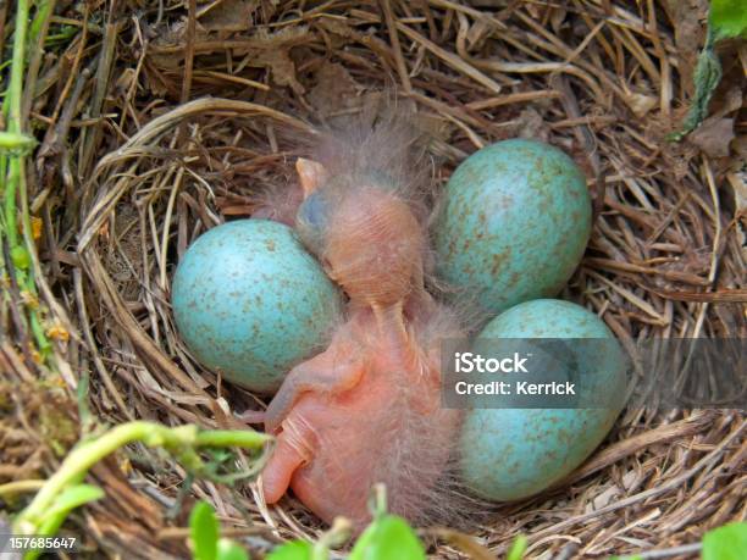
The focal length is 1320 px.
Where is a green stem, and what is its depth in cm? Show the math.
Location: (119, 441)
Endpoints: (14, 524), (267, 436)
Span in the image = sqrt((267 - 14)**2 + (524 - 436)**2) = 268 px
Physical span ~ 2.8 cm
Depth = focal length * physical span / span in the image = 1320 * 2.8 / 268 = 13.8 cm
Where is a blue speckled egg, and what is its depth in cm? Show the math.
Location: (535, 431)
Endpoints: (493, 499), (588, 311)
Span in the image = sqrt((588 - 493)**2 + (499 - 311)**2) = 211 px
Physical span ~ 2.8 cm
Depth = focal length * physical span / span in the image = 1320 * 2.8 / 211 = 17.5 cm
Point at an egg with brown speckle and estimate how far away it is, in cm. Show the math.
Location: (513, 223)
Endpoints: (472, 299), (553, 147)
Span in the image = sqrt((553 - 472)**2 + (299 - 147)**2) = 172 px
Physical span ~ 2.5 cm
Depth = focal length * physical span / span in the image = 1320 * 2.5 / 172 = 19.2 cm
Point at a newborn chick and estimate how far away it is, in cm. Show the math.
Location: (365, 360)
Endpoints: (361, 525), (369, 173)
Span in the image = sqrt((369 - 361)**2 + (525 - 173)**2) = 352 px
Physical span ~ 4.9 cm
Depth = focal length * physical span / span in the image = 1320 * 4.9 / 352 = 18.4 cm
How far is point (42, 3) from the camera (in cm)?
17.2
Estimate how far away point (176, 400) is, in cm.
18.1
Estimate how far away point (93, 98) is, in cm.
18.6
